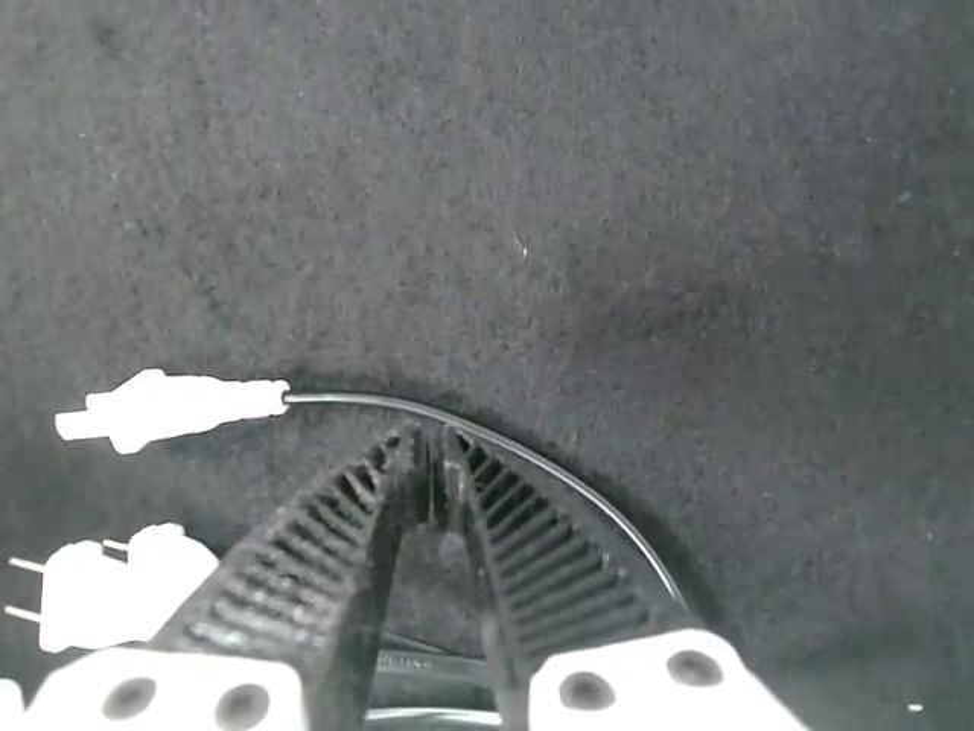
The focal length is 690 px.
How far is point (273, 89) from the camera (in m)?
0.171
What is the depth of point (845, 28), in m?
0.149
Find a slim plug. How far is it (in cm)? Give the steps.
Position in the image: (169, 410)
Edges: (163, 372), (180, 436)
Size in the image = √((180 - 163)² + (436 - 372)²) = 66 px
Physical size ≈ 1.7 cm
Depth = focal length × physical size / size in the image = 690 × 1.7 / 66 = 17.8 cm
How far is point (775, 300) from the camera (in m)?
0.153
